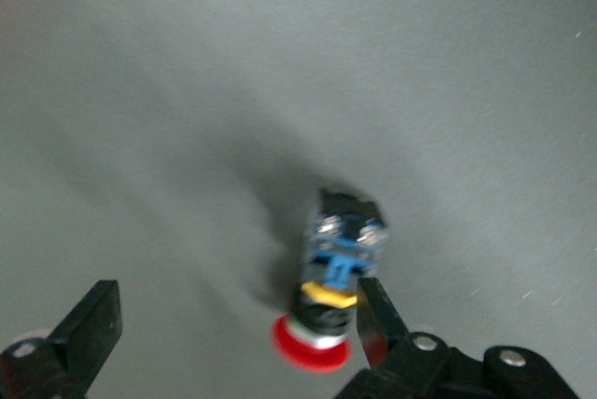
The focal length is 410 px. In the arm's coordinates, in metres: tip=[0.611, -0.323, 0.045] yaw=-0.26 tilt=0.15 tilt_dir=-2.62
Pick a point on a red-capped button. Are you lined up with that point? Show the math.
Red-capped button: at (330, 300)
Spot straight below the gripper: (257, 247)
Gap right in the image ~ 0.037 m
Gap up in the image ~ -0.009 m
Image right, in the arm's axes = (cos(yaw), sin(yaw)) = (cos(-0.26), sin(-0.26)) = (0.966, -0.257)
Image up, in the arm's axes = (-sin(yaw), cos(yaw)) = (0.257, 0.966)
Move = gap right * image right + gap up * image up = 0.037 * (0.966, -0.257) + (-0.009) * (0.257, 0.966) = (0.033, -0.018) m
Target = tip + move = (0.611, -0.323) + (0.033, -0.018) = (0.644, -0.341) m
Distance to move = sqrt(0.033**2 + (-0.018)**2) = 0.038 m
Lined up (within 0.02 m)? 0.038 >= 0.02, so no
